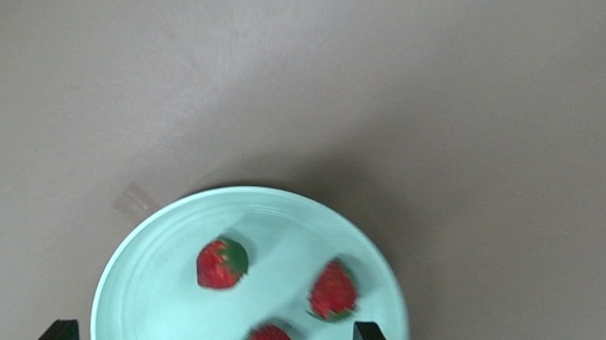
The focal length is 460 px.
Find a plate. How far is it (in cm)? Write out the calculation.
Position in the image: (142, 332)
Opposite edges: (92, 311), (404, 311)
Apparent size = 404 - 92 = 312 px
Real size ≈ 19.3 cm
Distance from the camera = focal length * real size / apparent size = 460 * 19.3 / 312 = 28.5 cm
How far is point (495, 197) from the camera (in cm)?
29.0
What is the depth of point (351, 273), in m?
0.293
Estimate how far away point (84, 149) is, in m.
0.298
